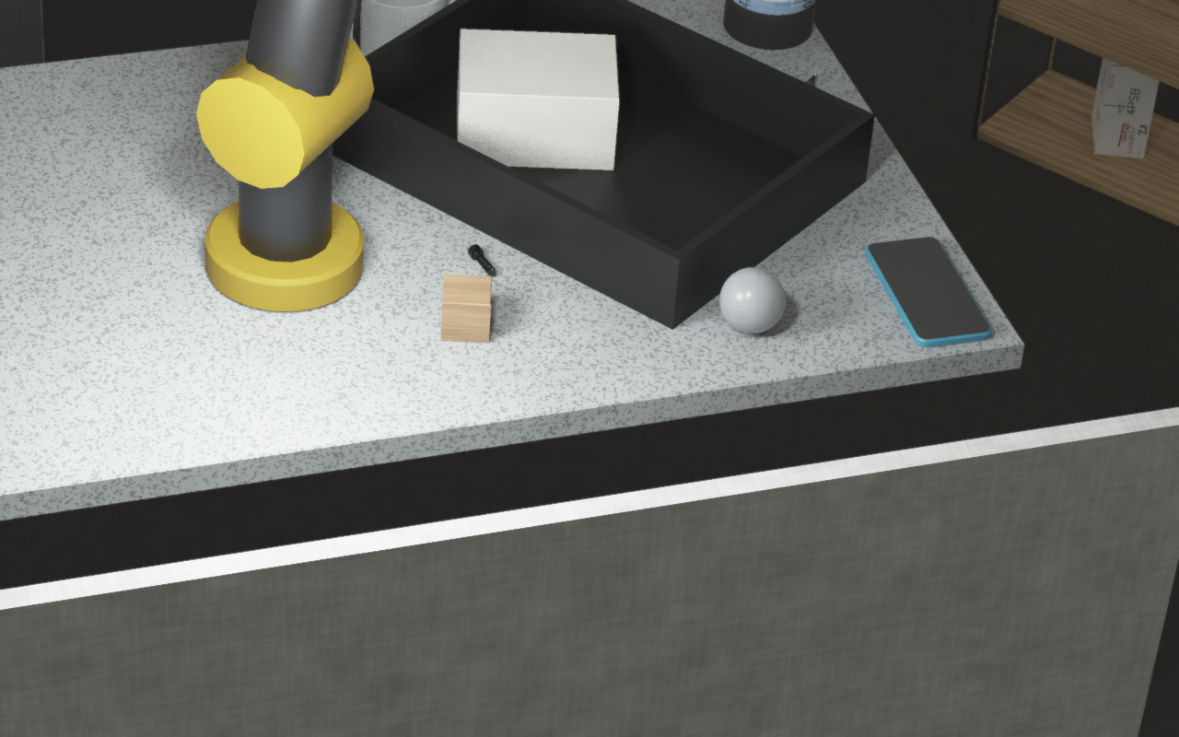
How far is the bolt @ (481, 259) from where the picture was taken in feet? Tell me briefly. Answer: 9.6 feet from the camera.
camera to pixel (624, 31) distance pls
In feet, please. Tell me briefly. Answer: Depth: 10.4 feet.
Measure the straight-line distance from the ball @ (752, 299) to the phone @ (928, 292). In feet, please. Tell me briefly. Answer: I'd say 0.6 feet.
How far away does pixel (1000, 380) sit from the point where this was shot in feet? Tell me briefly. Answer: 13.5 feet from the camera.
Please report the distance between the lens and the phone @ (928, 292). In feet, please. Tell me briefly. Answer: Estimated at 9.6 feet.
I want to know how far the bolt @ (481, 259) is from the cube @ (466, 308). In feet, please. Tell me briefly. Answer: Best guess: 0.4 feet.
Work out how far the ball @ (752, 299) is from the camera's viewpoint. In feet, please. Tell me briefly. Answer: Somewhere near 9.4 feet.
